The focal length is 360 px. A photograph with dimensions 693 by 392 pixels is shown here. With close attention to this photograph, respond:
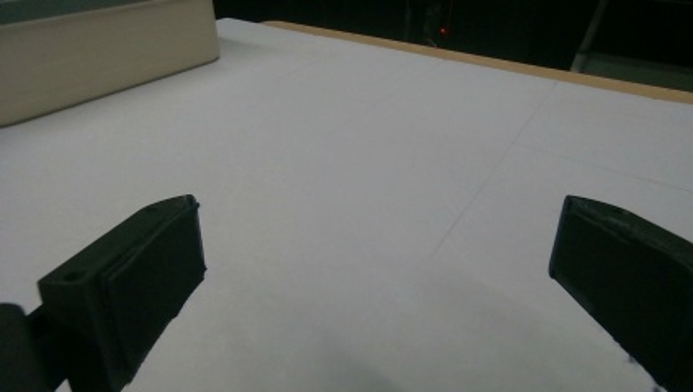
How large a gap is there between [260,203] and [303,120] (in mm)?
109

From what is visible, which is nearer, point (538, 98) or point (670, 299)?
point (670, 299)

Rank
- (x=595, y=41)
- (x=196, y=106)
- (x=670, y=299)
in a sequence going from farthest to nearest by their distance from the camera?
1. (x=595, y=41)
2. (x=196, y=106)
3. (x=670, y=299)

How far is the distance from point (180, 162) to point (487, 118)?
24.2 cm

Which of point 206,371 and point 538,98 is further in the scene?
point 538,98

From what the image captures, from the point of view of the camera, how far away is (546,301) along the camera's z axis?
0.518 feet

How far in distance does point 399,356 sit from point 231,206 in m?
0.128

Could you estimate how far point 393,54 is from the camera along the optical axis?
427mm

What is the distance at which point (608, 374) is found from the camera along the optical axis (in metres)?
0.133

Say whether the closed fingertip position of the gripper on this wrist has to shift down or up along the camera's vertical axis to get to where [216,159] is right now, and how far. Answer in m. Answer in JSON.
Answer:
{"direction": "up", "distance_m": 0.032}

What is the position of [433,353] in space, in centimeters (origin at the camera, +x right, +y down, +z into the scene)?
(3.5, 6.2, 14.0)

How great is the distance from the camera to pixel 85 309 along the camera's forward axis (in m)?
0.054

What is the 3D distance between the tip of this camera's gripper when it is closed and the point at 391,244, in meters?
0.077

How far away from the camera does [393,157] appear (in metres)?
0.249

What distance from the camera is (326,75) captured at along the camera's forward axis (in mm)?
376

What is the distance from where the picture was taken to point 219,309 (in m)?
0.156

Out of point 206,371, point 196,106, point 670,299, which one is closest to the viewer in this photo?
point 670,299

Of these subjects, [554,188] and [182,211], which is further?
[554,188]

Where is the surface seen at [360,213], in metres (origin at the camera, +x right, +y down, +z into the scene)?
(0.008, 0.010, 0.205)

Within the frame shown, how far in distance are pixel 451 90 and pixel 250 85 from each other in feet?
0.651

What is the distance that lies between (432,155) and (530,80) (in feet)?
0.613

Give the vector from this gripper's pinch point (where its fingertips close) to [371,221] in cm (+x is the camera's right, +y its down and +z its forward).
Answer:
(0.6, 0.8, 8.7)

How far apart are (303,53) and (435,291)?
0.370 meters

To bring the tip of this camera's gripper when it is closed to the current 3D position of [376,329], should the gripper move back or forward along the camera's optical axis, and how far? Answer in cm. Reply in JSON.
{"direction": "forward", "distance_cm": 3.6}

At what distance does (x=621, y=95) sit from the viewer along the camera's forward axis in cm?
32.8

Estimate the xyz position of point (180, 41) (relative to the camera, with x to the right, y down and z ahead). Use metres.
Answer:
(-0.177, -0.165, 0.378)

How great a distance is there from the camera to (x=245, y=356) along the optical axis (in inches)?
5.47
